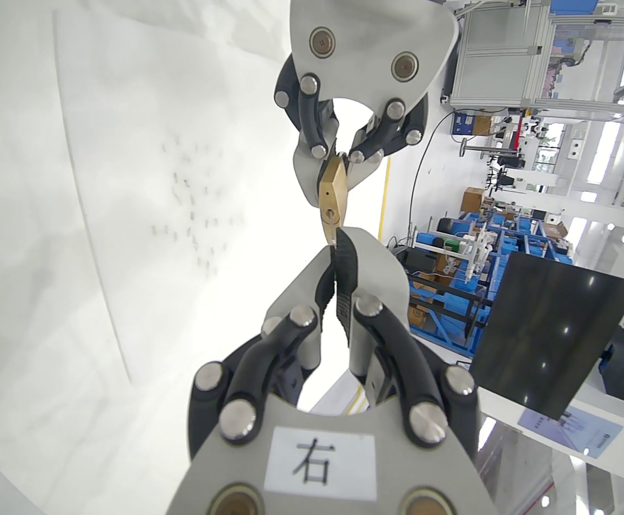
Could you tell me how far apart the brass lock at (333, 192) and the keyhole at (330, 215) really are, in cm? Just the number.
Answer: 1.7
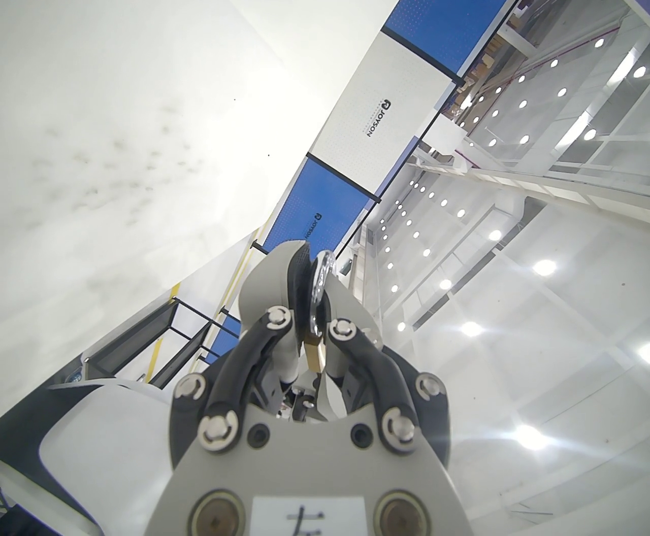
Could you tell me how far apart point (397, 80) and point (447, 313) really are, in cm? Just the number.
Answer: 799.4
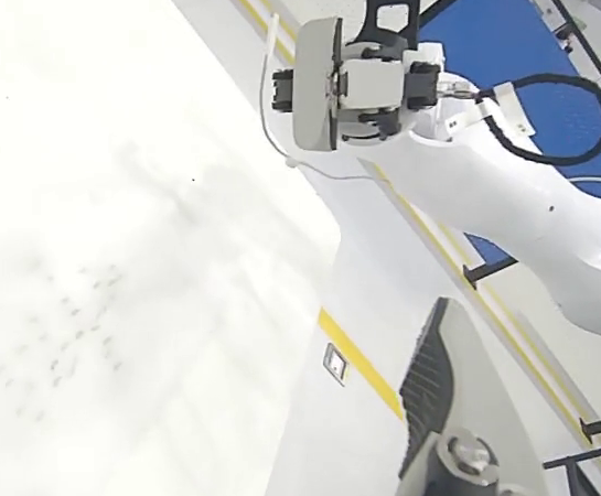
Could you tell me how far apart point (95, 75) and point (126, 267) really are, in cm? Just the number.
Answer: 20.3
